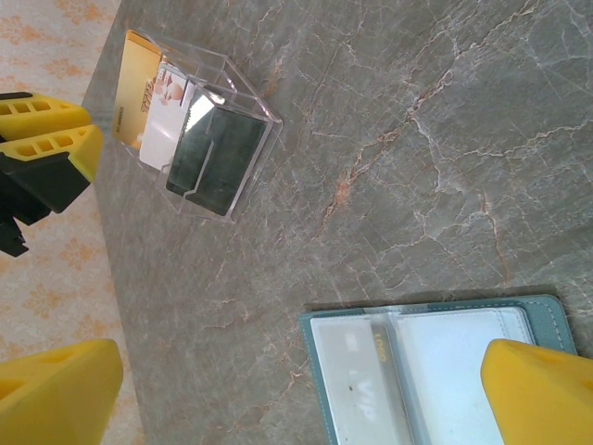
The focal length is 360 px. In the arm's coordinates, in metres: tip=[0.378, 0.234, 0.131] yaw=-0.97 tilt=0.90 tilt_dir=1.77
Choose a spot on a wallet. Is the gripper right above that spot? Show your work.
Wallet: pixel (554, 308)
Where the gripper would land: (484, 273)
Gap right in the picture ~ 0.029 m
Gap up in the picture ~ -0.008 m
Picture right, in the arm's axes = (cos(yaw), sin(yaw)) = (cos(-0.97), sin(-0.97)) = (0.565, -0.825)
Picture up, in the arm's axes = (-sin(yaw), cos(yaw)) = (0.825, 0.565)
Move = gap right * picture right + gap up * picture up = 0.029 * (0.565, -0.825) + (-0.008) * (0.825, 0.565) = (0.010, -0.028) m
Goal = tip + move = (0.378, 0.234) + (0.010, -0.028) = (0.388, 0.206) m
Distance to move = sqrt(0.010**2 + (-0.028)**2) = 0.030 m
Lined up (within 0.02 m)? 0.030 >= 0.02, so no
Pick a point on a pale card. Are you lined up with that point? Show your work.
Pale card: pixel (357, 386)
Where the gripper would land: (484, 273)
Gap right in the picture ~ -0.064 m
Gap up in the picture ~ -0.083 m
Picture right, in the arm's axes = (cos(yaw), sin(yaw)) = (cos(-0.97), sin(-0.97)) = (0.565, -0.825)
Picture up, in the arm's axes = (-sin(yaw), cos(yaw)) = (0.825, 0.565)
Move = gap right * picture right + gap up * picture up = -0.064 * (0.565, -0.825) + (-0.083) * (0.825, 0.565) = (-0.105, 0.006) m
Goal = tip + move = (0.378, 0.234) + (-0.105, 0.006) = (0.273, 0.240) m
Distance to move = sqrt((-0.105)**2 + 0.006**2) = 0.105 m
Lined up (within 0.02 m)? 0.105 >= 0.02, so no
